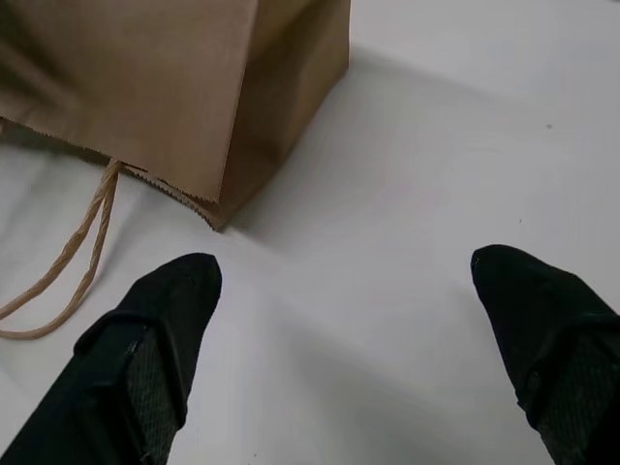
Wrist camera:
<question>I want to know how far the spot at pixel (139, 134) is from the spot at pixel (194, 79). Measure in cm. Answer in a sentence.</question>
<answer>distance from the spot at pixel (139, 134) to the spot at pixel (194, 79) is roughly 4.1 cm</answer>
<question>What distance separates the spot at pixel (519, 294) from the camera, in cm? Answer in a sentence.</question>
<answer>Relative to the camera, the spot at pixel (519, 294) sits at a depth of 8.1 cm.</answer>
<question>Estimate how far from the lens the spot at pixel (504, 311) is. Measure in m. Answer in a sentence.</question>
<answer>The distance from the camera to the spot at pixel (504, 311) is 0.088 m.</answer>
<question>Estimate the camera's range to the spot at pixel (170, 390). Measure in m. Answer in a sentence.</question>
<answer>Looking through the camera, the spot at pixel (170, 390) is about 0.072 m away.</answer>
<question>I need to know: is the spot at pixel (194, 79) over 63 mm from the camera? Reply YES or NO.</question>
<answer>YES</answer>
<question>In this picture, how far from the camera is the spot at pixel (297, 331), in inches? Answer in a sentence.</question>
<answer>The z-distance from the camera to the spot at pixel (297, 331) is 6.5 in.</answer>
